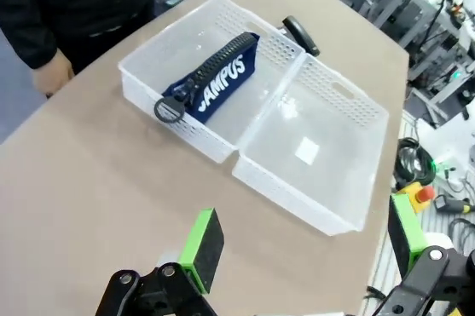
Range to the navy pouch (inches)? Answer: 17.1 in
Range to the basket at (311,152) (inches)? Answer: 22.1 in
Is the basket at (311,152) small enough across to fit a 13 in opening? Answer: Yes
